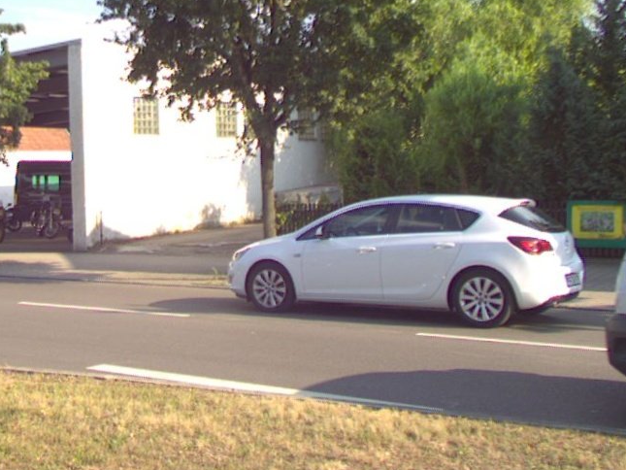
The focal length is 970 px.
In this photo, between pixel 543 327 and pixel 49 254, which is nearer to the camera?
pixel 543 327

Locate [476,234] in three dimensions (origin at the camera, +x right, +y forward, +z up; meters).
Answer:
(1.75, 11.48, 0.01)

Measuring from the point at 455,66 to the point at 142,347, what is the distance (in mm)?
19505

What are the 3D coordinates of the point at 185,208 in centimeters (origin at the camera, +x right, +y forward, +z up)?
(-347, 2661, 71)

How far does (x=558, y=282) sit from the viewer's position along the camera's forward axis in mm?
10987

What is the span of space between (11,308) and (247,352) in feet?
17.7

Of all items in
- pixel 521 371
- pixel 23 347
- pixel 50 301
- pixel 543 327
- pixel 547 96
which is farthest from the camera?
pixel 547 96

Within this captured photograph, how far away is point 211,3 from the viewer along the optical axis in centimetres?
1623

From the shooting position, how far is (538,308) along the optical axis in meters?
11.1

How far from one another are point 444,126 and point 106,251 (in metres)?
8.67

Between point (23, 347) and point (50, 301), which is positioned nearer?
point (23, 347)

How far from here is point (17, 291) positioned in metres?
16.1

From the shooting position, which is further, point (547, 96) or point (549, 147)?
point (547, 96)

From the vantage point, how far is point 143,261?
21.7 m

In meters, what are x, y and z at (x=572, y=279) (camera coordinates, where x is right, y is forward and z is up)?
(2.60, 10.92, -0.43)

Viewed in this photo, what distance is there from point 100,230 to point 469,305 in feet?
46.7

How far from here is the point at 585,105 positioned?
19190mm

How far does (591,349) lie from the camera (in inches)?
393

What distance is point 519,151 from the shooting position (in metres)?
19.7

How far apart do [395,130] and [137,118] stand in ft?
21.5

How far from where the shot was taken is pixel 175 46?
56.5 feet

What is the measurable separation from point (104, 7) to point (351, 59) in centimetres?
443

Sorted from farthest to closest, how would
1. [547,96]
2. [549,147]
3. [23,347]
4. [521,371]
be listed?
[547,96], [549,147], [23,347], [521,371]
